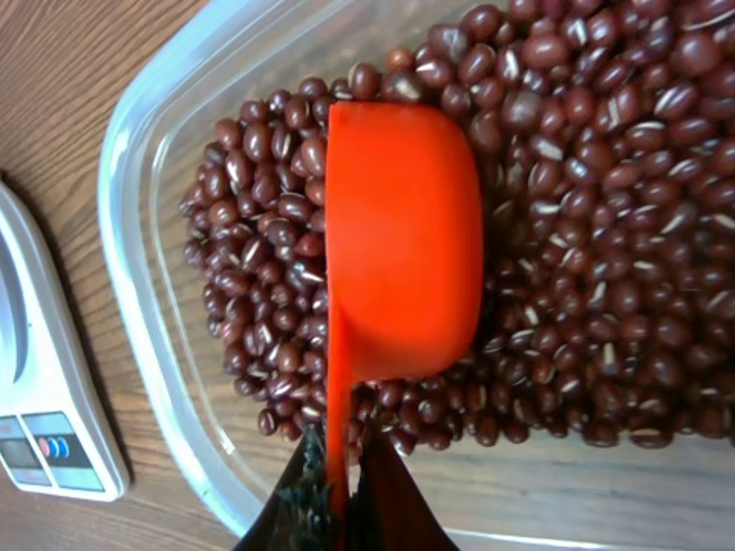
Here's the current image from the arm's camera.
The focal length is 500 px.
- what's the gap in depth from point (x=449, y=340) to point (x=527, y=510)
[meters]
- 0.062 m
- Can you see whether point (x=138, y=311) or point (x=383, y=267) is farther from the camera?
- point (x=138, y=311)
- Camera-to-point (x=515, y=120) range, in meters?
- 0.101 m
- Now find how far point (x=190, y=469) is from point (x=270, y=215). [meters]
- 0.067 m
